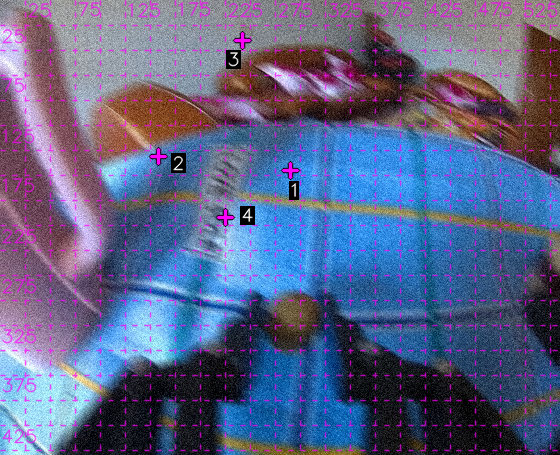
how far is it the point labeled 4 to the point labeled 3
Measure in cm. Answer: About 250.3 cm
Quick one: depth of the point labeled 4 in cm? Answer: About 17.9 cm
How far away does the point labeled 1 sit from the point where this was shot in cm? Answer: About 18.6 cm
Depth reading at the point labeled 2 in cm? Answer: About 21.2 cm
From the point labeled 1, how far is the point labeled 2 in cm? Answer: About 12.9 cm
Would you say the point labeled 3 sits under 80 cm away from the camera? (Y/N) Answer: N
